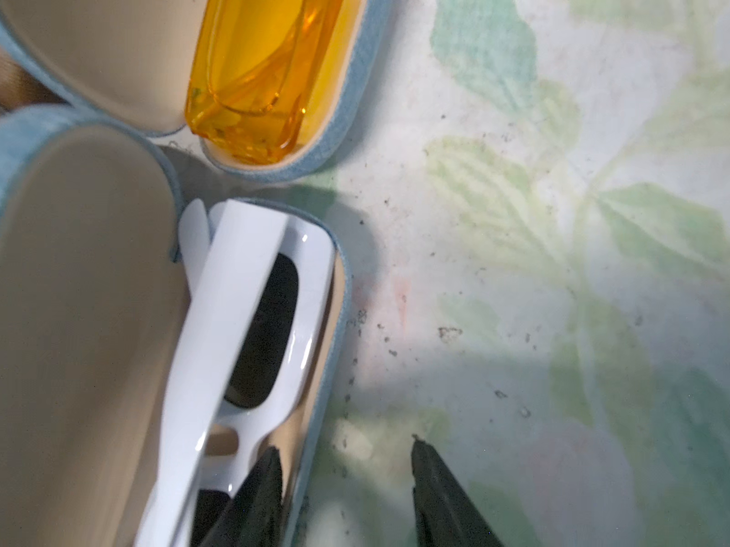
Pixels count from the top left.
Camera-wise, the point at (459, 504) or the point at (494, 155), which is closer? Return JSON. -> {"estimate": "point at (459, 504)"}
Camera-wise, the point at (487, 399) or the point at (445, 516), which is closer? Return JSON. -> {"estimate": "point at (445, 516)"}
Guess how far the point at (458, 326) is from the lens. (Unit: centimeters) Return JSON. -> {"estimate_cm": 10.5}
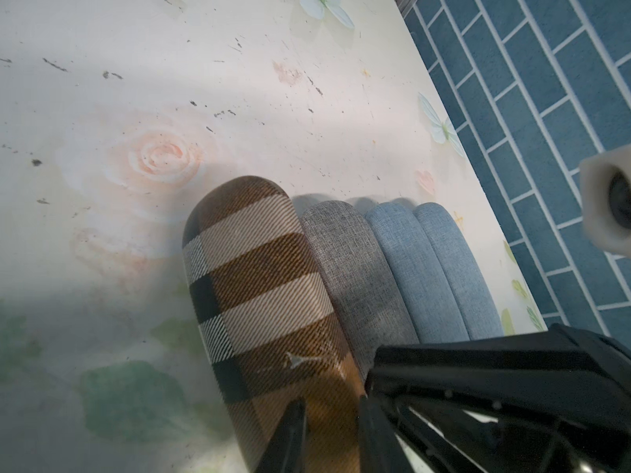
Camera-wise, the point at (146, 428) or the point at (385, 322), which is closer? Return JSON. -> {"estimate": "point at (146, 428)"}
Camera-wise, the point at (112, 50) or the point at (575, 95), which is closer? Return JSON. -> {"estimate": "point at (112, 50)"}
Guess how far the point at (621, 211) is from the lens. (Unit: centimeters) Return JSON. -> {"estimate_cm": 7.5}
